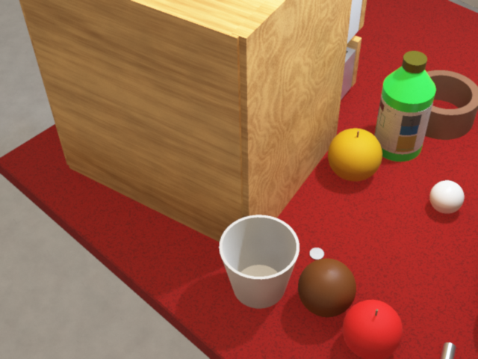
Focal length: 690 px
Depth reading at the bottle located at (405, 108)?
About 90.0cm from the camera.
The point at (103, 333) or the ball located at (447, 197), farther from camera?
I think the point at (103, 333).
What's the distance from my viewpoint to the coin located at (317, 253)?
Depth: 86.2cm.
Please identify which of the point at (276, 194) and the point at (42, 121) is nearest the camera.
The point at (276, 194) is closest.
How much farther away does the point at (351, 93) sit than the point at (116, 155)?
That's about 18.9cm.
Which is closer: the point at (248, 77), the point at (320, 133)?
The point at (248, 77) is in front.
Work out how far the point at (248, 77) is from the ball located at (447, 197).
roughly 35.4cm
